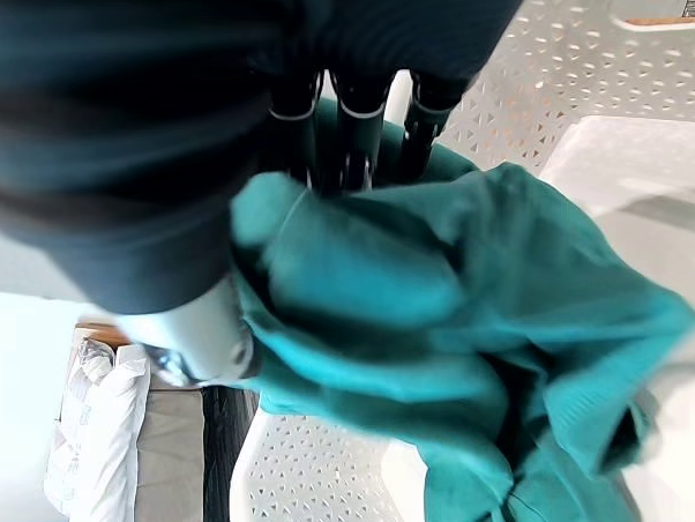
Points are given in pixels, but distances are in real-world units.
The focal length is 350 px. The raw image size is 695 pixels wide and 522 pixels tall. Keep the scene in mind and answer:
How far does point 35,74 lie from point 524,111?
0.896 feet

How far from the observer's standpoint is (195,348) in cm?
8.0

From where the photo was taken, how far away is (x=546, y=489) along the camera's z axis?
161mm

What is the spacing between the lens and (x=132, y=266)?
6.0 cm

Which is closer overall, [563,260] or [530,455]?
[563,260]

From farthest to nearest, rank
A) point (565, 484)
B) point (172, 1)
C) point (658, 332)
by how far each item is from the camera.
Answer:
point (565, 484) > point (658, 332) > point (172, 1)

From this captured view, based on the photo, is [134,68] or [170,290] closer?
[134,68]

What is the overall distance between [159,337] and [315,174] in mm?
61

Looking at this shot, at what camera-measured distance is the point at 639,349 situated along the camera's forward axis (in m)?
0.108

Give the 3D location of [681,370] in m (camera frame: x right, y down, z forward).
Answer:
(0.178, 0.058, 0.185)

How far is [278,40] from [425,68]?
3.6 centimetres

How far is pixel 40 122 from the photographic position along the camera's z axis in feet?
0.145

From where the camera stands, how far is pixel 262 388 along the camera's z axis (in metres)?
0.106

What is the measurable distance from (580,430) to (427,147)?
0.362ft

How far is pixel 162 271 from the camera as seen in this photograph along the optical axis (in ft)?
0.210

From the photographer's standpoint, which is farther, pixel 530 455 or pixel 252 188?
pixel 530 455

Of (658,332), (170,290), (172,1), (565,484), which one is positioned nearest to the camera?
(172,1)

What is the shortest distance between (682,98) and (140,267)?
11.57 inches

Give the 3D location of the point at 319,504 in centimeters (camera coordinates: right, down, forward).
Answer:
(-2.3, 19.5, 27.3)

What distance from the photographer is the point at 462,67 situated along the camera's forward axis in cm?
7.8

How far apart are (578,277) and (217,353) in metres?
0.108

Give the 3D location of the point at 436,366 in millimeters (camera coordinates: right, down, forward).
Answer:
(27, 33, 107)

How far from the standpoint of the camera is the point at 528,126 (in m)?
0.254
